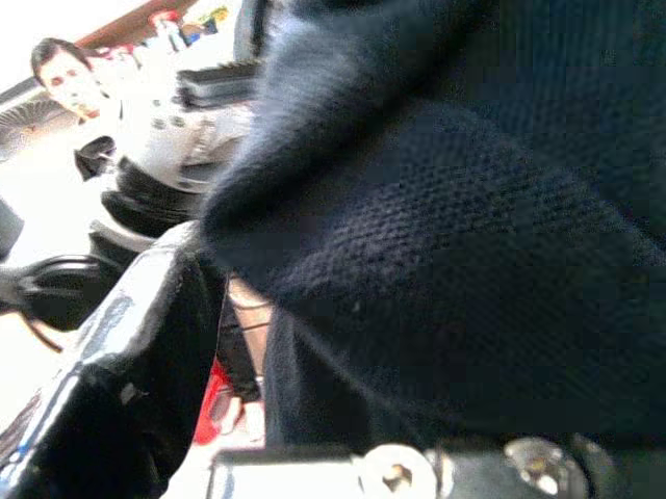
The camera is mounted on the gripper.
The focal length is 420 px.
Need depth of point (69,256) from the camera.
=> 0.229 meters.
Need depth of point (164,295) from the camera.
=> 0.064 meters.
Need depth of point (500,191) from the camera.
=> 0.054 meters.
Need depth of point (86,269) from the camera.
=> 0.231 meters.
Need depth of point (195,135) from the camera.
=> 0.195 meters.
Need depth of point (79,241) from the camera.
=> 0.234 meters.
